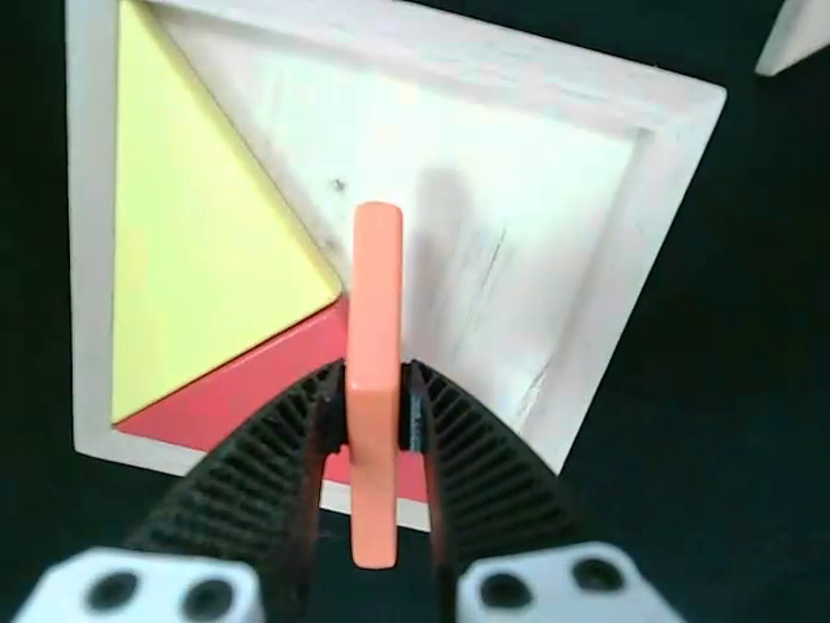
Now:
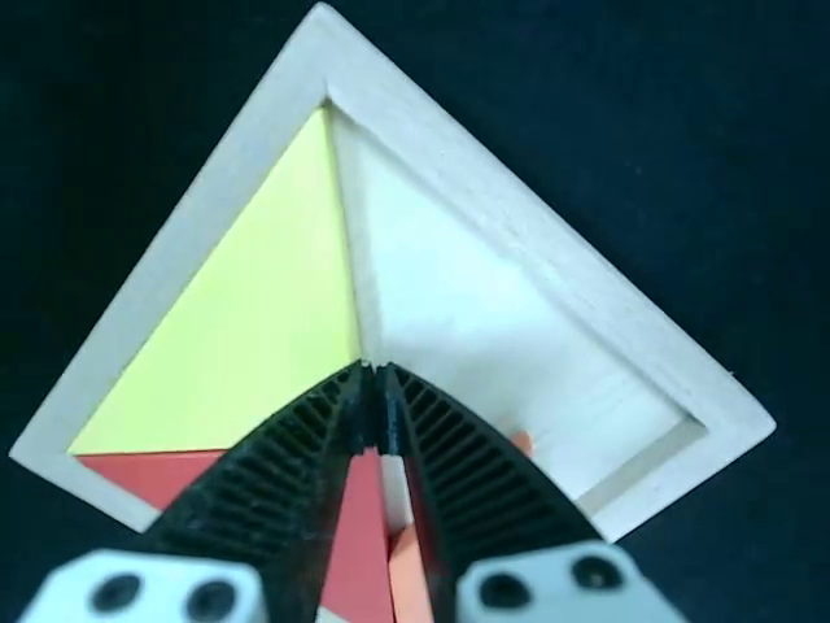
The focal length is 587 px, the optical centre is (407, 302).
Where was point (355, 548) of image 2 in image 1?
[400, 464]
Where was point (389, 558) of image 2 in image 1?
hidden
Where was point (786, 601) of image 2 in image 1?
out of view
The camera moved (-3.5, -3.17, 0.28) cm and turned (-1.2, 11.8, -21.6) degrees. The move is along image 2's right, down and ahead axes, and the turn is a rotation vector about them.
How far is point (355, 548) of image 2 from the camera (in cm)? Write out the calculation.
In image 1: (400, 464)
Lens distortion: small
With the camera's turn undone = (400, 464) rotated by (1.2, -11.8, 21.6) degrees = (221, 419)
Shift in x = 221 - 355 = -134 px
Pixels from centre = 221 - 407 = -186 px
Depth = (focal length * move right - pixels from centre * move ahead) / shift = (587 * (-3.5) - (-186) * 0.28) / (-134) = (-2054.5 - (-52.08)) / (-134) = -2002.42 / (-134) = 14.9 cm
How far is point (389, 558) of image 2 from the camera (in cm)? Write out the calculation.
In image 1: hidden, so can't triangulate
Depth by eye: about 15.2 cm
